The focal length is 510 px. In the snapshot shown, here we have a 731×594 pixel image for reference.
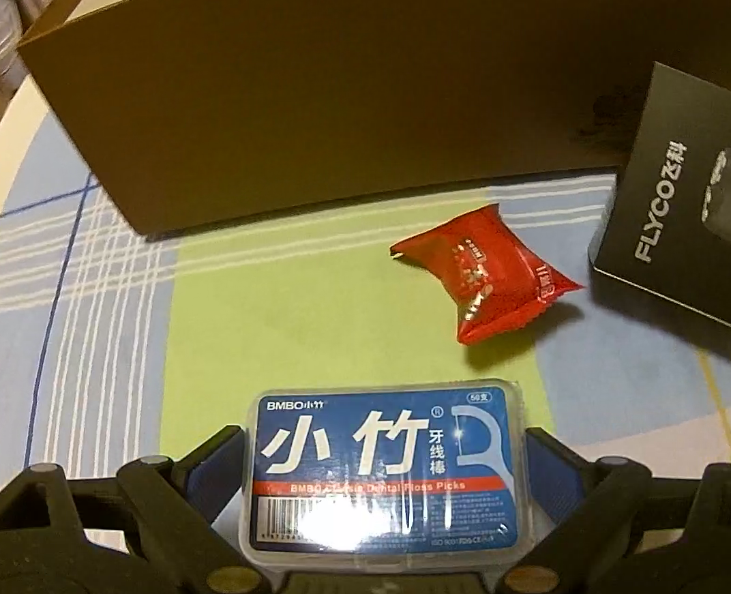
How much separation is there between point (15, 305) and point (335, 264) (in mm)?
180

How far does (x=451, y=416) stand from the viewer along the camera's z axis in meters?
0.130

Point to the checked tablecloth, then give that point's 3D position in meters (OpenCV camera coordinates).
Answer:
(121, 301), at (-0.116, 0.001, 0.222)

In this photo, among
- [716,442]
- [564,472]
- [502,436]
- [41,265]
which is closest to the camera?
[564,472]

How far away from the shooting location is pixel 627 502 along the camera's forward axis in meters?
0.074

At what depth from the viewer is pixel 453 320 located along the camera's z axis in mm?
197

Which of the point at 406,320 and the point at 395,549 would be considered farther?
the point at 406,320

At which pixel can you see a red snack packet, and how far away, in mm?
(486, 280), 171 mm

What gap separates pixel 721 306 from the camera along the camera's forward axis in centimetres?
14.8

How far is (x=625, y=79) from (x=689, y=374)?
4.82 inches

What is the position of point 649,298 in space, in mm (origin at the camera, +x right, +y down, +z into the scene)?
(118, 0, 189)

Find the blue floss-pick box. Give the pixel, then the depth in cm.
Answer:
[385,469], 12.5 cm

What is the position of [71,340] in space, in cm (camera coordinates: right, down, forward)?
(-14.1, 2.0, 21.4)

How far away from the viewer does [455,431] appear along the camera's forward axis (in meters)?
0.128

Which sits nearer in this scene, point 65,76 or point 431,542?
point 431,542

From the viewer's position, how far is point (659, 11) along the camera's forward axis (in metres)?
0.146

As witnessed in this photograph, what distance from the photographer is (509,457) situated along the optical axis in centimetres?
12.2

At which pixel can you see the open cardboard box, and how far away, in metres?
[394, 76], 0.173 metres

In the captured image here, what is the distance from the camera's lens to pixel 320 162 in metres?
0.208

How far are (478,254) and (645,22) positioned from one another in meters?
0.114

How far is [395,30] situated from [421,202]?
0.089 metres
